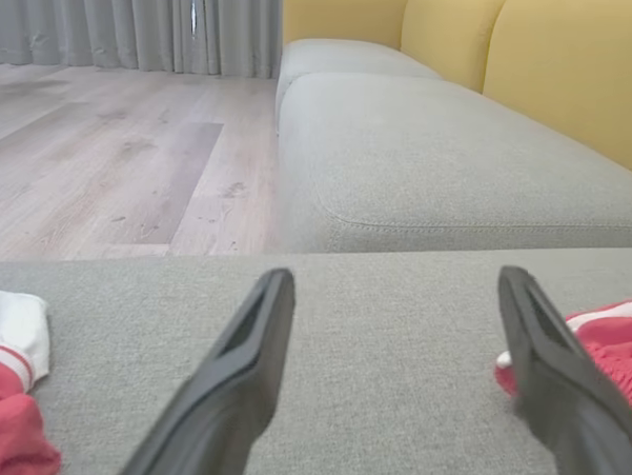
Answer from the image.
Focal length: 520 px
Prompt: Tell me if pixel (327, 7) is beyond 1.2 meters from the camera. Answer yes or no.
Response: Yes

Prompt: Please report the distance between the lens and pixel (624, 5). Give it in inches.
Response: I'd say 35.5 inches.

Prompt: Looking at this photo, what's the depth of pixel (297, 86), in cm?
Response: Its depth is about 138.0 centimeters.

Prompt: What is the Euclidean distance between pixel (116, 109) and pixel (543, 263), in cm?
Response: 244.2 centimeters or so.

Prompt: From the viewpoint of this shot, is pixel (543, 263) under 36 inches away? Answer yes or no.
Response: Yes

